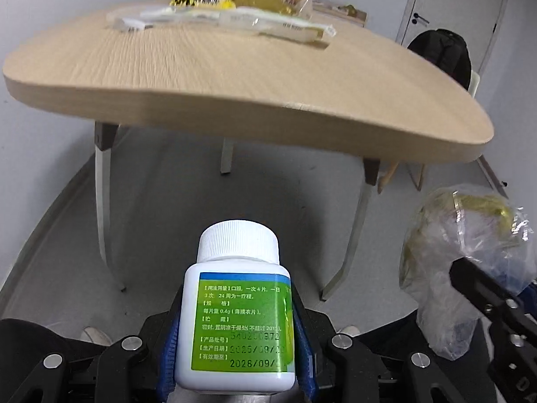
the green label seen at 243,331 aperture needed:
3 cm
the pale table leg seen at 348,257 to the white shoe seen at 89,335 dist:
72 cm
